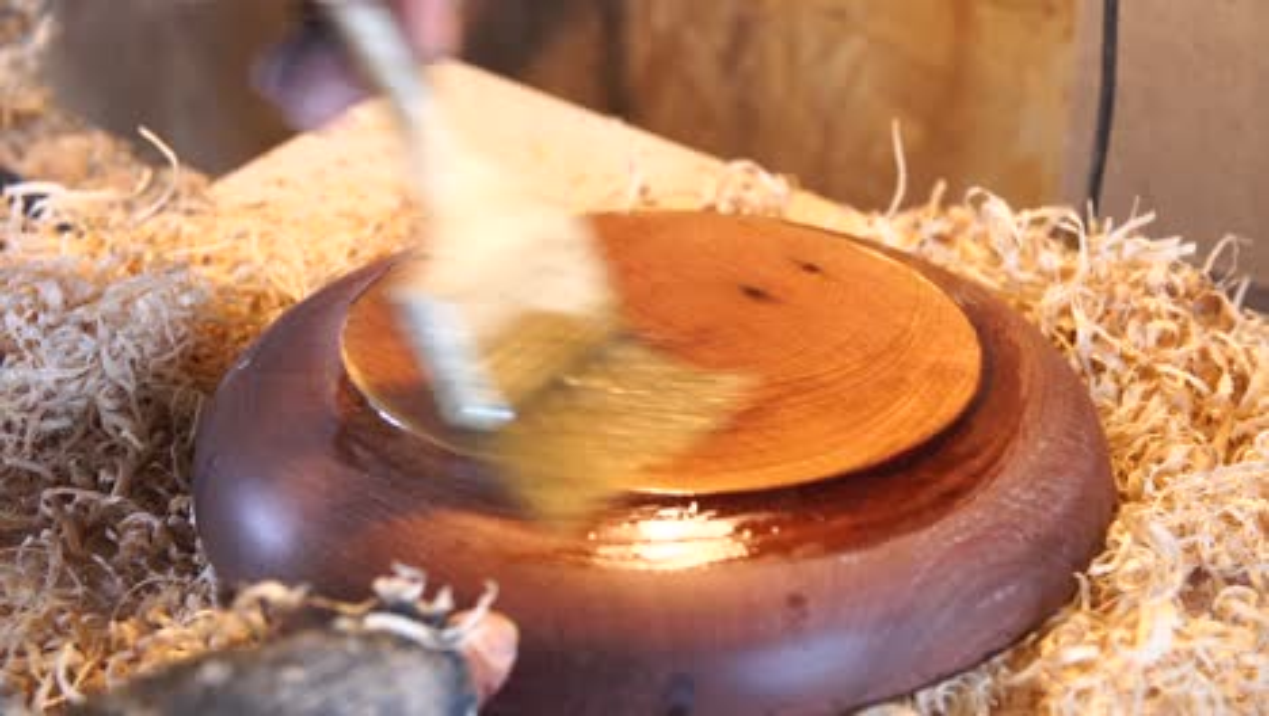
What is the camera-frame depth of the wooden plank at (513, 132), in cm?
123.3
